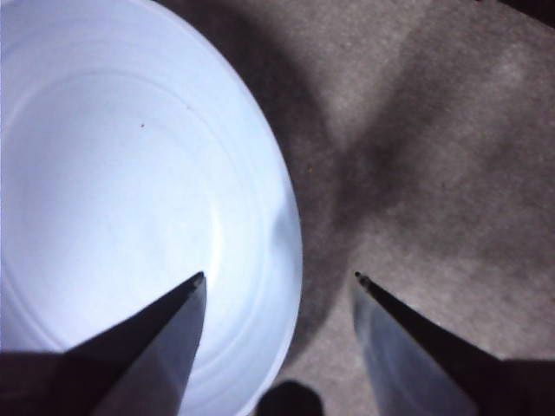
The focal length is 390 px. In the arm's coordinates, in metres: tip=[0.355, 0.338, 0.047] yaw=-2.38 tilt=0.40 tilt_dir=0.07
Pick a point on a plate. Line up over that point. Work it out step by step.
Plate: at (145, 178)
Where the gripper would land: (288, 277)
Gap right in the picture: about -0.073 m
Gap up in the picture: about 0.034 m
Picture right, in the arm's axes = (cos(yaw), sin(yaw)) = (cos(-2.38), sin(-2.38)) = (-0.724, -0.690)
Picture up, in the arm's axes = (-sin(yaw), cos(yaw)) = (0.690, -0.724)
Move = gap right * picture right + gap up * picture up = -0.073 * (-0.724, -0.690) + 0.034 * (0.690, -0.724) = (0.076, 0.026) m
Target = tip + move = (0.355, 0.338) + (0.076, 0.026) = (0.431, 0.364) m
Length of the move = sqrt(0.076^2 + 0.026^2) = 0.080 m
Lined up already (within 0.02 m)? 0.080 >= 0.02, so no
